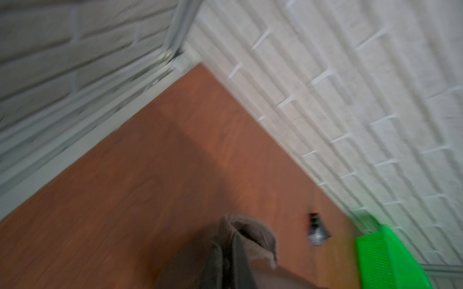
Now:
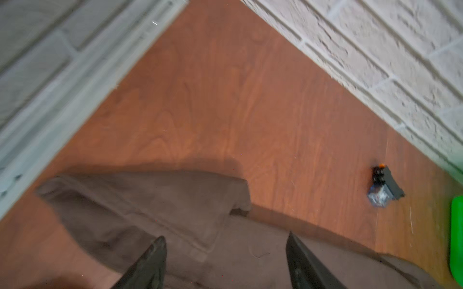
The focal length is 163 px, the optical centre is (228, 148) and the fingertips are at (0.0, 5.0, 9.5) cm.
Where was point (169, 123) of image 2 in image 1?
[163, 166]
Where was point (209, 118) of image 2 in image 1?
[197, 165]
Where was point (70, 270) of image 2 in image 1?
out of view
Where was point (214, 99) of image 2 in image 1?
[201, 149]
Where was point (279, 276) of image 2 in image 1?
out of view
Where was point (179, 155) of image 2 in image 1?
[171, 196]
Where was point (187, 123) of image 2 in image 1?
[179, 168]
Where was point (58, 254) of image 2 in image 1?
out of view
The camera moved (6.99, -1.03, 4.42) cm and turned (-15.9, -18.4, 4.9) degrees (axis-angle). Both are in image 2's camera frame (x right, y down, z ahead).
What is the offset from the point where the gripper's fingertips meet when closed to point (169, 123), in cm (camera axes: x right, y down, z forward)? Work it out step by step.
Match in image 1: (163, 166)
Lens distortion: small
Corrected for the turn = (163, 166) rotated by (15.9, 18.4, -4.9) degrees = (218, 123)
Disparity in x = 218 - 169 = 49 px
Pixels from centre = 218 - 228 = -10 px
Depth = (focal length * move right - pixels from centre * move ahead) / disparity = (163 * 6.99 - (-10) * 4.42) / 49 = (1139.37 - (-44.2)) / 49 = 1183.57 / 49 = 24.2 cm
Right of the camera: about -8.7 cm
Down from the camera: about -3.5 cm
From the fingertips = (right, down, depth) - fingertips = (-8.7, -3.5, 24.2) - (0.0, 5.0, 9.5) = (-8.7, -8.5, 14.7) cm
Between the fingers? no
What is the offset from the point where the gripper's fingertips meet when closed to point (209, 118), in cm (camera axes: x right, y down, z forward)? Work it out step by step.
Match in image 1: (197, 165)
Lens distortion: small
Corrected for the turn = (197, 165) rotated by (15.9, 18.4, -4.9) degrees = (250, 119)
Disparity in x = 250 - 209 = 41 px
Pixels from centre = 250 - 228 = 22 px
Depth = (focal length * move right - pixels from centre * move ahead) / disparity = (163 * 6.99 - 22 * 4.42) / 41 = (1139.37 - 97.24) / 41 = 1042.13 / 41 = 25.4 cm
Right of the camera: about -2.9 cm
Down from the camera: about -4.4 cm
From the fingertips = (right, down, depth) - fingertips = (-2.9, -4.4, 25.4) - (0.0, 5.0, 9.5) = (-2.9, -9.4, 15.9) cm
Between the fingers? no
